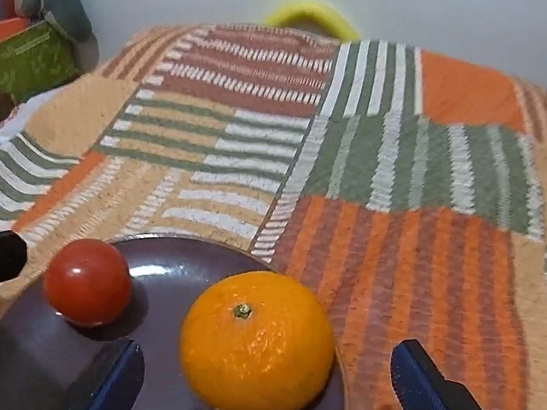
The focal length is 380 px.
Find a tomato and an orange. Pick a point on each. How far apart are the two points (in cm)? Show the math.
Tomato: at (87, 281), depth ≈ 17.2 cm
Orange: at (257, 346), depth ≈ 13.9 cm
Gap in the image plane ≈ 8.8 cm
Depth gap = 17.2 - 13.9 = 3.3 cm
Distance = sqrt(gap in the image plane^2 + depth gap^2) = sqrt(8.8^2 + 3.3^2) = 9.4 cm
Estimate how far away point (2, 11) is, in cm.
94.0
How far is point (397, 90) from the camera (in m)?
0.352
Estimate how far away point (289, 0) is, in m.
0.994
